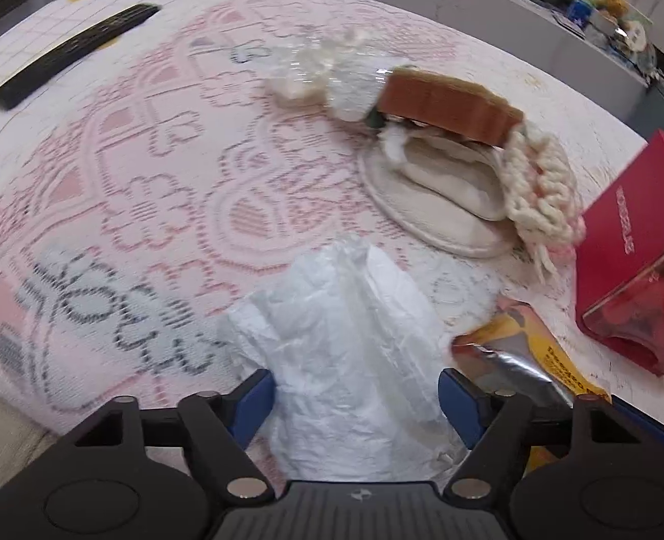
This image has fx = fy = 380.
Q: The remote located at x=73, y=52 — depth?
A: 0.284 m
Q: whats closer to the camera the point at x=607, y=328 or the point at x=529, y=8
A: the point at x=607, y=328
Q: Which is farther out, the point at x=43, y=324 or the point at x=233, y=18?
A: the point at x=233, y=18
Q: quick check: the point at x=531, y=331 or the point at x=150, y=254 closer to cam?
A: the point at x=531, y=331
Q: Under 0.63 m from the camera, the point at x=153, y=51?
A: yes
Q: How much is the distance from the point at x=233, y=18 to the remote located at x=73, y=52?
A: 0.184 m
